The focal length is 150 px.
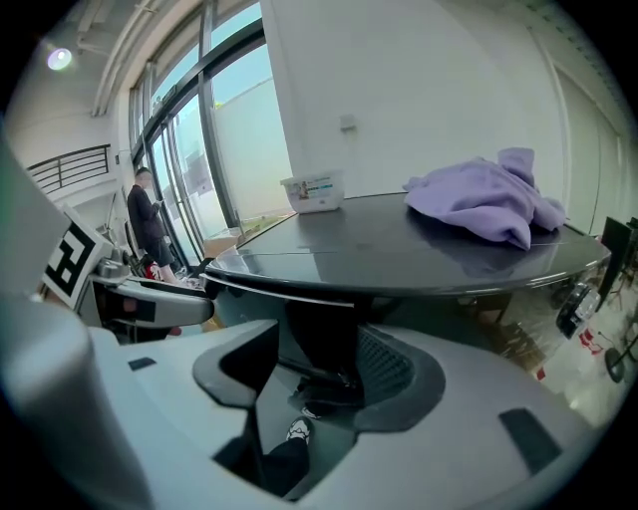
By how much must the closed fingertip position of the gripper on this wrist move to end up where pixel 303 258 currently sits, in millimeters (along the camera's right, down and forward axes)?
(-6, -45, 20)

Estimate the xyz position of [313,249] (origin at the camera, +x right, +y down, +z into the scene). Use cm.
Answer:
(-0.4, 0.1, 13.6)

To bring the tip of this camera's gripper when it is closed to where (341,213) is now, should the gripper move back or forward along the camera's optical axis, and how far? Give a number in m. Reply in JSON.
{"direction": "forward", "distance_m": 0.134}

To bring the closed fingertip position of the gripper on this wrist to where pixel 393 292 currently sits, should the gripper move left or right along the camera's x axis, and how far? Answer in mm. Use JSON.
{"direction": "right", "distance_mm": 51}

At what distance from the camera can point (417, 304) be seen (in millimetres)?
76

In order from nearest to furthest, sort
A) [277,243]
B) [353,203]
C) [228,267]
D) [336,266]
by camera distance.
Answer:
[336,266] < [228,267] < [277,243] < [353,203]

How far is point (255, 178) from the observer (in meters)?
1.233

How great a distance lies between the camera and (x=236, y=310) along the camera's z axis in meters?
0.127

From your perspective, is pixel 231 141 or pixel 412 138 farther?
pixel 231 141

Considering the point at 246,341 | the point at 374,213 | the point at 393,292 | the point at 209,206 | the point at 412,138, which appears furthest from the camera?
the point at 209,206

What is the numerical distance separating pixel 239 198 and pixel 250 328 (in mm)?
1606

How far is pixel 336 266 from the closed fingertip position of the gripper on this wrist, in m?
0.045

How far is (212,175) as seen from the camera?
4.224ft

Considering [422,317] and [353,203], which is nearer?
[422,317]

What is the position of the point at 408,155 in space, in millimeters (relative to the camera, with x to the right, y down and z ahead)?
(480, -497, 655)

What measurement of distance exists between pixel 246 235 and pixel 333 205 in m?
0.827

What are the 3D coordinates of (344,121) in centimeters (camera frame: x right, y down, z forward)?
(14.1, -69.2, 66.0)

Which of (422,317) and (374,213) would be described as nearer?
(422,317)

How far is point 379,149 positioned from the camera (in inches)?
27.00

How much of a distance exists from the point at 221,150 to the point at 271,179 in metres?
0.690

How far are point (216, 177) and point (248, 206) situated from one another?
482mm

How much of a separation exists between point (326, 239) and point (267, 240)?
81 mm

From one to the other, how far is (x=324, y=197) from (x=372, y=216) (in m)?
0.174

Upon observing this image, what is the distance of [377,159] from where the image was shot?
71.1 centimetres

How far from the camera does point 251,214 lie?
1417 millimetres

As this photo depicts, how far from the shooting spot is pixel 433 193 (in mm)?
160

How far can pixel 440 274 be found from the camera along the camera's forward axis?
81 millimetres
